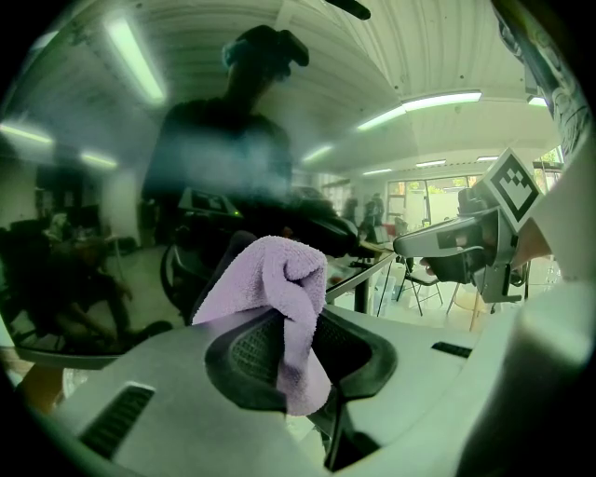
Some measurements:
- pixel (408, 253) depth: 0.148 m
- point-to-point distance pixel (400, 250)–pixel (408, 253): 0.011 m
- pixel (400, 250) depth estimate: 0.154 m
